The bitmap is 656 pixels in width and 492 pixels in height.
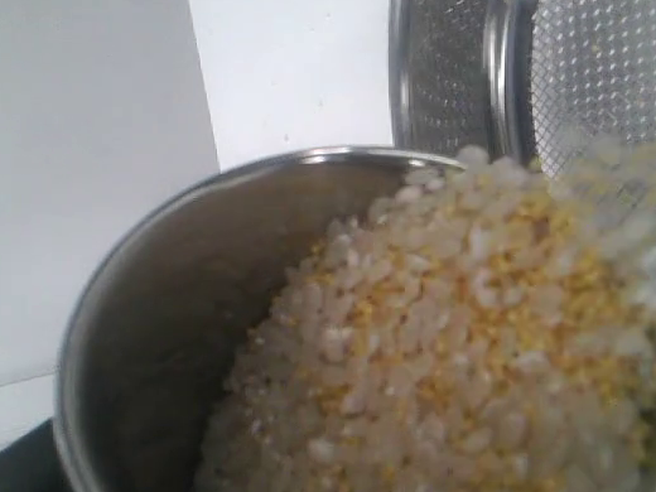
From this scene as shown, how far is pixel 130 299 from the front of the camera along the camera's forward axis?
9.6cm

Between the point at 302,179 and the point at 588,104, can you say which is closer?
the point at 302,179

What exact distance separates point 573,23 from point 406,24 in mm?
52

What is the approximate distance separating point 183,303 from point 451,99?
104 mm

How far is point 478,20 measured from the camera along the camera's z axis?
17.0 centimetres

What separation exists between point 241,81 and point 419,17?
272mm

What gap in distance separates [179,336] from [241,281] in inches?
0.56

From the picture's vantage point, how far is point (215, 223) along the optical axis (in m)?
0.105

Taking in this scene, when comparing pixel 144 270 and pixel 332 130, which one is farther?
pixel 332 130

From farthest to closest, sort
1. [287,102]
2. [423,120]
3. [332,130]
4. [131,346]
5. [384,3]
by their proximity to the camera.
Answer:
[287,102] → [332,130] → [384,3] → [423,120] → [131,346]

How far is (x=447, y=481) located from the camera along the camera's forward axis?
7.3cm

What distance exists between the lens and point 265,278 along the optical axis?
0.375 feet

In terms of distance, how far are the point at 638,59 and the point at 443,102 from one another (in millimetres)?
53

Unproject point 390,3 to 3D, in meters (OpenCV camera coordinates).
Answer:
(0.016, -0.061, 0.155)

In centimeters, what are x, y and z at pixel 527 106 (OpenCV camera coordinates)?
(6.1, -4.2, 18.6)

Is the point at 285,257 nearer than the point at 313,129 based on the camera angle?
Yes

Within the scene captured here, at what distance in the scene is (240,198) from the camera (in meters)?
0.105

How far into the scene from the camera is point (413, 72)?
16.2 centimetres

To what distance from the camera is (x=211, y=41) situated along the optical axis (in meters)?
0.447

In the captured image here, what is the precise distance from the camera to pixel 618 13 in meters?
0.165

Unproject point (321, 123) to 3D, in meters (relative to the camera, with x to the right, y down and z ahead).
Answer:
(-0.004, -0.066, 0.333)

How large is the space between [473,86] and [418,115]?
2.3cm

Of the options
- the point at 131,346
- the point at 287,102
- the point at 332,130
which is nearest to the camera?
the point at 131,346
